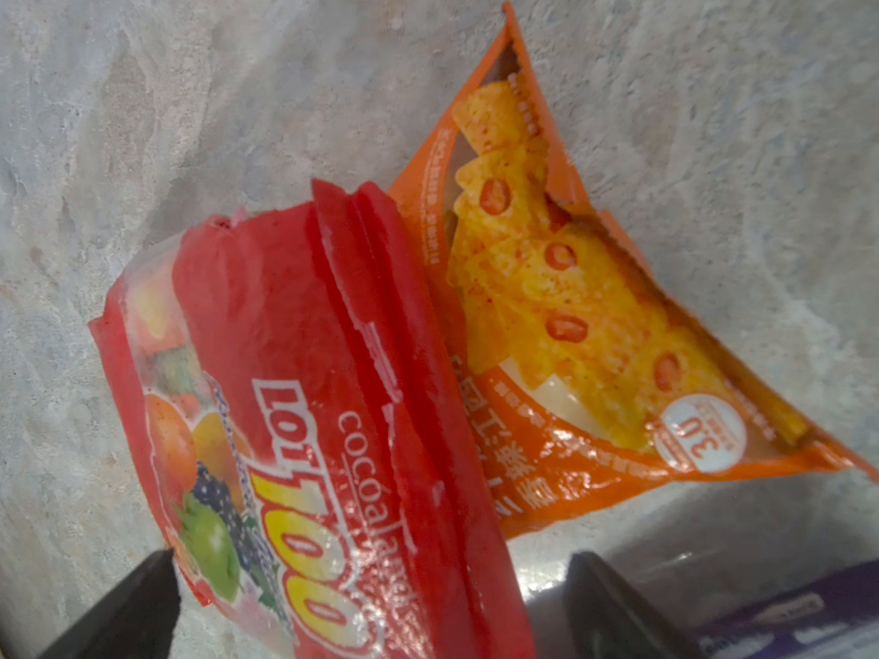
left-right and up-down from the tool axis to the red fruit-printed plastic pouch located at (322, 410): 13 millimeters left and 30 millimeters up.
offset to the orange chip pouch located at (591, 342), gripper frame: 52 millimeters right, 37 millimeters up and 33 millimeters forward.
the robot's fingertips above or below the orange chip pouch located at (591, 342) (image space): Below.
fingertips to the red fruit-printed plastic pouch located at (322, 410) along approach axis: 15 millimeters.
